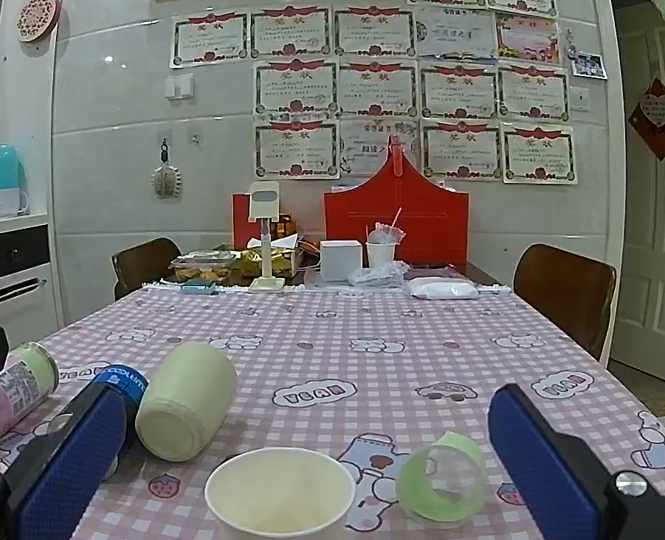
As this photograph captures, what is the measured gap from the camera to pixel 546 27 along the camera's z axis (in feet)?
4.257

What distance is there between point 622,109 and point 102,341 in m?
1.706

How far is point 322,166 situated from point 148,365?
1015mm

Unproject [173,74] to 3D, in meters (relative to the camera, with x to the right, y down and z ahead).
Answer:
(-0.541, -0.676, 1.405)

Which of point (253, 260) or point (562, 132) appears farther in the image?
point (562, 132)

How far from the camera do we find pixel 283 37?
4.481 ft

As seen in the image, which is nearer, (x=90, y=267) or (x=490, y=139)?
(x=490, y=139)

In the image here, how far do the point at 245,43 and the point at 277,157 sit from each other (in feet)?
1.353

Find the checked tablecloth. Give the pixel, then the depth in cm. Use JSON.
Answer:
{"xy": [381, 369], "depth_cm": 56.4}

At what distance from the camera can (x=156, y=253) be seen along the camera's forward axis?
121.9 centimetres

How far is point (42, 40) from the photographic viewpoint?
1.364 meters

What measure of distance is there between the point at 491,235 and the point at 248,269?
0.819 metres

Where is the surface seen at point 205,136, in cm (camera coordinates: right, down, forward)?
(-42.1, -44.5, 144.1)

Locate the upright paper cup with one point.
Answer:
(282, 531)

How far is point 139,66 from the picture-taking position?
55.24 inches

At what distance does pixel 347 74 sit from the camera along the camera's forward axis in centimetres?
137.9

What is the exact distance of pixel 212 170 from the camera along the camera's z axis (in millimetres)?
1459

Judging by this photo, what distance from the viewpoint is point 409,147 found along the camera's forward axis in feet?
4.627

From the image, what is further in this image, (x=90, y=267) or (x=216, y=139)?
(x=90, y=267)
